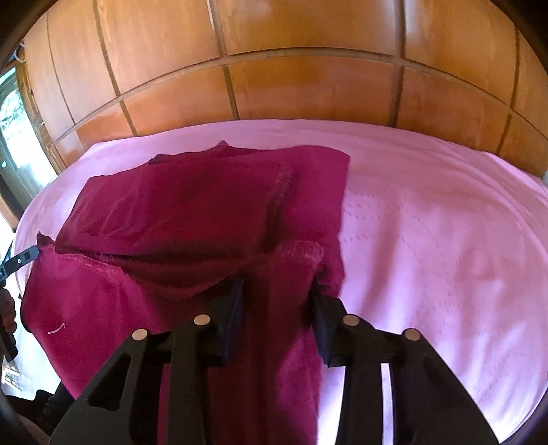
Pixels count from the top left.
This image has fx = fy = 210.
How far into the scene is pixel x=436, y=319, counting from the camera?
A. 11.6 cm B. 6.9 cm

A

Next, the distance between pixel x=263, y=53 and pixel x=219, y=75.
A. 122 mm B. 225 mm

A

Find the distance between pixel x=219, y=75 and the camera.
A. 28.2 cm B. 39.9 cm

B

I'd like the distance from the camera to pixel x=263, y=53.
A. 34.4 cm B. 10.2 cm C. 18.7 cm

A

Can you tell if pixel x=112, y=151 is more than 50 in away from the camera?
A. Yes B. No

B

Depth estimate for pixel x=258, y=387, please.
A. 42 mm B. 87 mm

B

